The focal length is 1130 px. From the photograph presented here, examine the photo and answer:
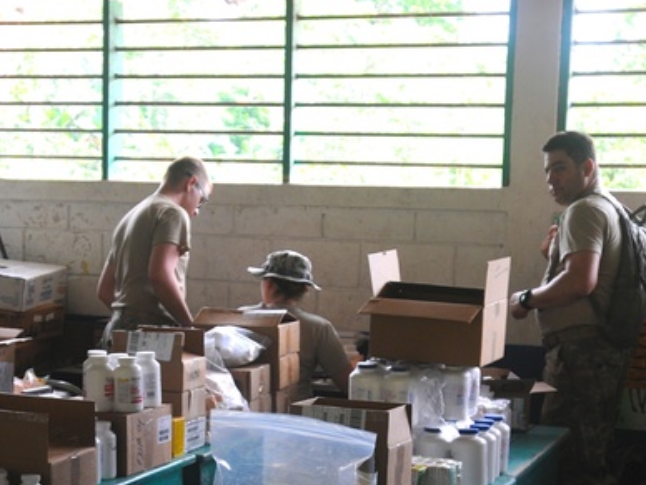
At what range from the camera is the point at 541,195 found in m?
5.27

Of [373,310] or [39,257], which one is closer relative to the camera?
[373,310]

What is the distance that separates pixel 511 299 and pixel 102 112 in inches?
96.4

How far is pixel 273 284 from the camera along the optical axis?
4.67m

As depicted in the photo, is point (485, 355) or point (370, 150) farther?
point (370, 150)

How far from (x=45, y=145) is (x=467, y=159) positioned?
7.47 feet

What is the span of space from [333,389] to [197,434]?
1053 millimetres

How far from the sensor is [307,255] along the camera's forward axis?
5546 mm

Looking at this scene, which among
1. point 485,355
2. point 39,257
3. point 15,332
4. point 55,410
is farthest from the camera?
point 39,257

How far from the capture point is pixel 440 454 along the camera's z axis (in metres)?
3.36

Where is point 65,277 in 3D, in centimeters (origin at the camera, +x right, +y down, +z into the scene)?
(-135, 18, 591)

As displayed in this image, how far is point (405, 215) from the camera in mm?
5432

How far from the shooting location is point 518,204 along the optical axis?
17.4 ft

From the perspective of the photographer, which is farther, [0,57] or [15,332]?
[0,57]

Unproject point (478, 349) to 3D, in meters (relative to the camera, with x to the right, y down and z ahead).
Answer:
(0.49, 0.34, 3.61)

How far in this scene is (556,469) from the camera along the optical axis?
441cm

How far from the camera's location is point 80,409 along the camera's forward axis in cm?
308

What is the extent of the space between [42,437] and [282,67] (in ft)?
10.2

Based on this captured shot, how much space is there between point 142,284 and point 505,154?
180cm

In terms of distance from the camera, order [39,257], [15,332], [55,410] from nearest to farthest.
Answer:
[55,410] → [15,332] → [39,257]

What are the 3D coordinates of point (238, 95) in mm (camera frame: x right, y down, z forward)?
(-425, -742, 5709)

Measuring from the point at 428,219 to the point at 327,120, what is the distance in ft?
2.35

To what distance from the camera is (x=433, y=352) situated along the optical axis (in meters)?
3.66
